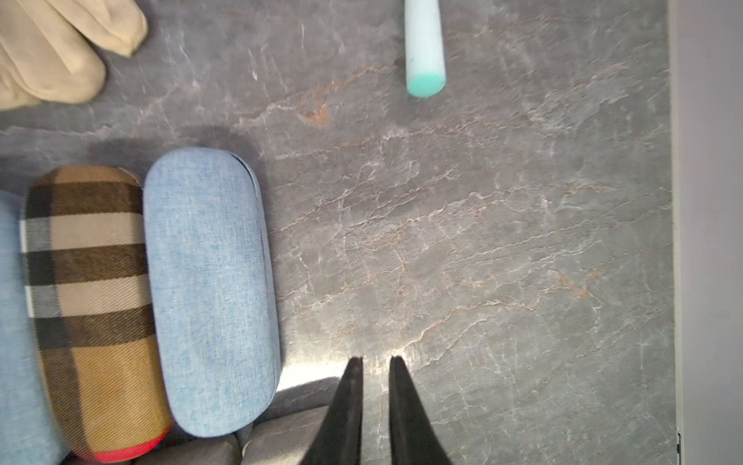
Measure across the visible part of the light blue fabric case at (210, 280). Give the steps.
Physical span ≈ 16.5 cm
Endpoints: (194, 148), (230, 432)
Span in pixels = √((230 − 194)² + (432 − 148)²) = 286 px
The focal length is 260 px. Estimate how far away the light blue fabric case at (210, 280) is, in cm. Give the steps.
Distance = focal length × physical span / span in pixels = 260 × 16.5 / 286 = 15.0 cm
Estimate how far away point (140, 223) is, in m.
0.149
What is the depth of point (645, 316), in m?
0.239
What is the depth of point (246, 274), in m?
0.160
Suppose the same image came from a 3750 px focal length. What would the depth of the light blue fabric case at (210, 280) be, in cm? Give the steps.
Distance = focal length × physical span / span in pixels = 3750 × 16.5 / 286 = 216.3 cm
